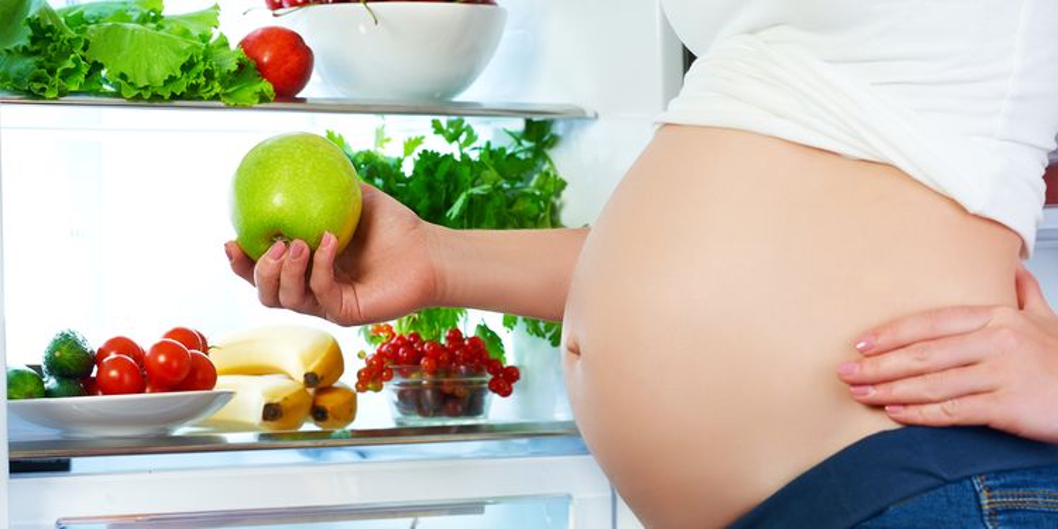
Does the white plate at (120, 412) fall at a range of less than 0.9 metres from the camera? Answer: No
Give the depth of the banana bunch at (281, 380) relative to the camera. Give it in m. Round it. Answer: 1.6 metres
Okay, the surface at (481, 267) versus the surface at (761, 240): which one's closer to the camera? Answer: The surface at (761, 240)
